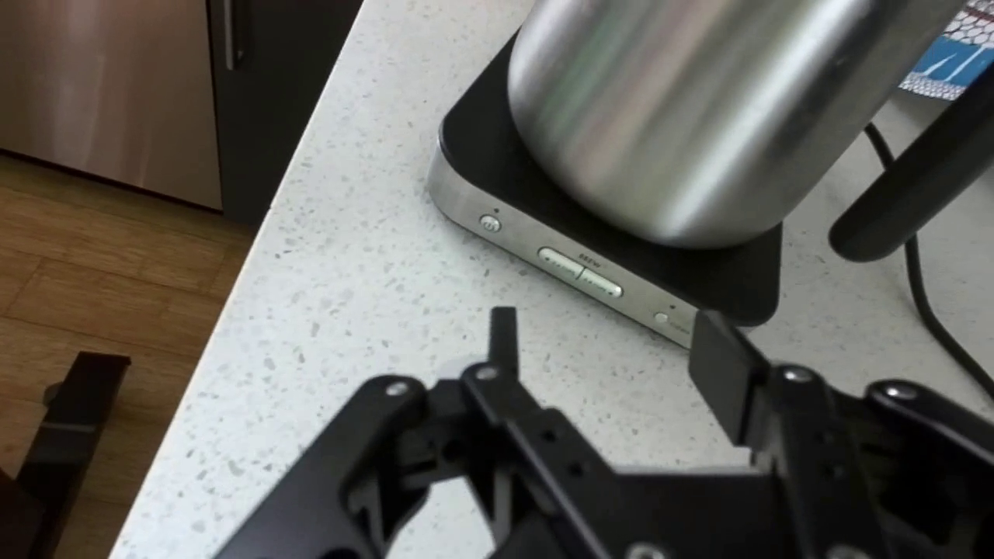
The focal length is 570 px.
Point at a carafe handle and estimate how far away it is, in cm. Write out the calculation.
Location: (908, 178)
Opposite edges: (905, 149), (954, 199)
Apparent size = √((954 - 905)² + (199 - 149)²) = 70 px
Real size ≈ 2.1 cm
Depth = focal length × real size / apparent size = 570 × 2.1 / 70 = 17.1 cm
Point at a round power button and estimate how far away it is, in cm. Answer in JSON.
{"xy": [490, 223], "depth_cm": 24.9}
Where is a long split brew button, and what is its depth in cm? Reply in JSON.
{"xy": [575, 270], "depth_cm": 25.0}
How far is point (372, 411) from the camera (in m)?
0.11
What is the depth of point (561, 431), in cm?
9.6
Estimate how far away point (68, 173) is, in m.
1.17
